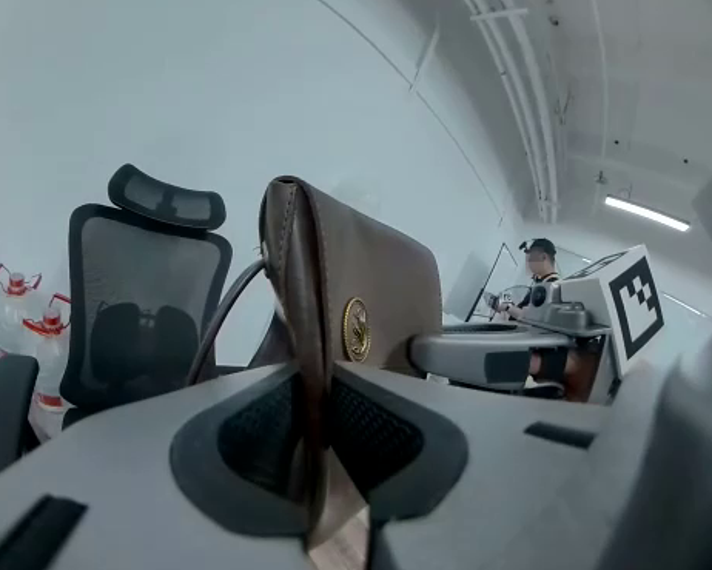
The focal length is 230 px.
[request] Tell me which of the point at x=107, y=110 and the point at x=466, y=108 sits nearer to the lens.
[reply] the point at x=107, y=110
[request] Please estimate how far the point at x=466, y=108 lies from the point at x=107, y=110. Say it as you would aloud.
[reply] two hundred forty centimetres
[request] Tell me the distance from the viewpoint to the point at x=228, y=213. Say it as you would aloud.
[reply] eighty-eight centimetres
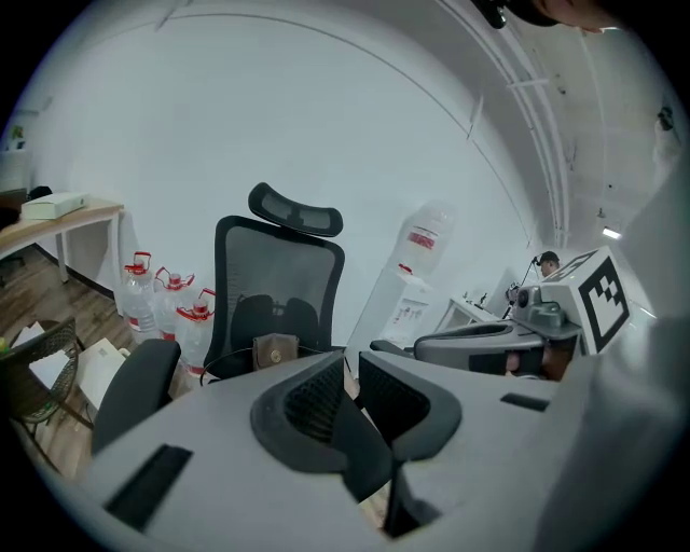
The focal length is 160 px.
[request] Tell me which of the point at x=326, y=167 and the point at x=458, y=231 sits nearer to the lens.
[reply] the point at x=326, y=167
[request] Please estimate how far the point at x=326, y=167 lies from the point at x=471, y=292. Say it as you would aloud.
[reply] one hundred ninety-six centimetres
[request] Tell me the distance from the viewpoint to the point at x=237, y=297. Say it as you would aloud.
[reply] forty-eight centimetres
